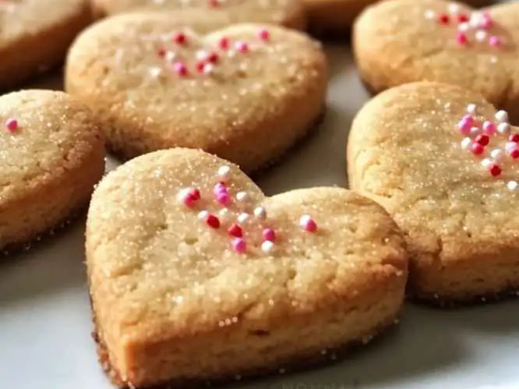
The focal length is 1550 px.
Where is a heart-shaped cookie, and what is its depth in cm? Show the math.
Pixel: (231, 273)
Endpoints: (89, 270), (404, 277)
Span in the image = sqrt((404 - 89)^2 + (277 - 270)^2) = 315 px
Physical span ≈ 5.8 cm
Distance from the camera = focal length * physical span / span in the image = 1550 * 5.8 / 315 = 28.5 cm
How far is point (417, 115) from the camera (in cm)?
33.2
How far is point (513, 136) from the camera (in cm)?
32.7
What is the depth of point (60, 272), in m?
0.307
